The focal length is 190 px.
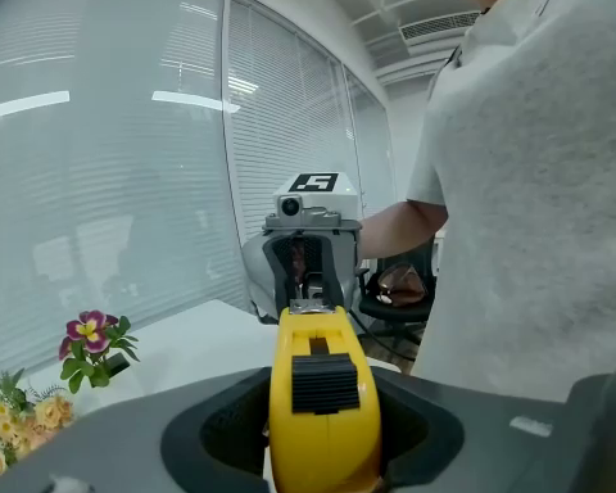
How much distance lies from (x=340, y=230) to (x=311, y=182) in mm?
71

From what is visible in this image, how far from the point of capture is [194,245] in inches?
22.97

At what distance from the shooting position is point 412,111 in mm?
1985

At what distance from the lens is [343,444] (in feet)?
0.170

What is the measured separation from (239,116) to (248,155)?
0.574 feet

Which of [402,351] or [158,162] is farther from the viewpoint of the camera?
[402,351]

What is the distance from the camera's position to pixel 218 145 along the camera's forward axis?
2.110 ft

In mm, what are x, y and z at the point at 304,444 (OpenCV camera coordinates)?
(-2, 77, 53)

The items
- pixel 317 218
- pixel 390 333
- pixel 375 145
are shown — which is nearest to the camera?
pixel 317 218

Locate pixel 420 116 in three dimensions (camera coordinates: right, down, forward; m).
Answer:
(1.318, -1.619, 1.950)

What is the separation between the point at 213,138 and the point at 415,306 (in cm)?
127.2

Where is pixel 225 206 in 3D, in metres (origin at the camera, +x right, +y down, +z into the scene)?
(-0.294, -0.148, 0.668)

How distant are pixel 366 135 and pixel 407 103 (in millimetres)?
1117

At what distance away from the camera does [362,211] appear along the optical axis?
1494 mm

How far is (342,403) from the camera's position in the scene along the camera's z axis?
0.202ft

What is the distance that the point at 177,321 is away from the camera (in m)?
0.449

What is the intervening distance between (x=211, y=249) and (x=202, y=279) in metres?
0.104

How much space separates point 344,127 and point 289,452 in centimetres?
163.1

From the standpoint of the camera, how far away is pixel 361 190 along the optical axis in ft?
4.872

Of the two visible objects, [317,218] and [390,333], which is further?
[390,333]

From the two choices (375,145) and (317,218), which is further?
(375,145)

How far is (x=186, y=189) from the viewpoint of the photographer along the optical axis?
565 mm

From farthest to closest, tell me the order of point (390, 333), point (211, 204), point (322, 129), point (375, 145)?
point (375, 145) → point (390, 333) → point (322, 129) → point (211, 204)
